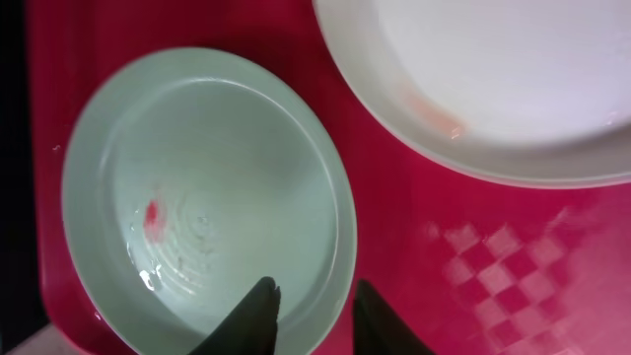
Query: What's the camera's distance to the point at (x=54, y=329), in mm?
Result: Roughly 229 mm.
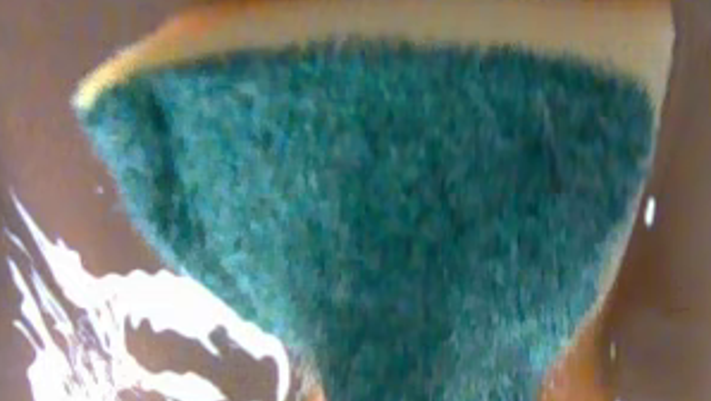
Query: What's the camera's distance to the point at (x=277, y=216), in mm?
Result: Roughly 73 mm.
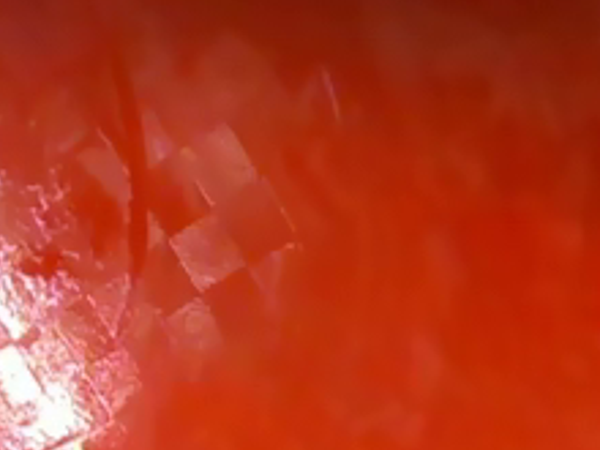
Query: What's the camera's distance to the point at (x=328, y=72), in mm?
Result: Roughly 155 mm.
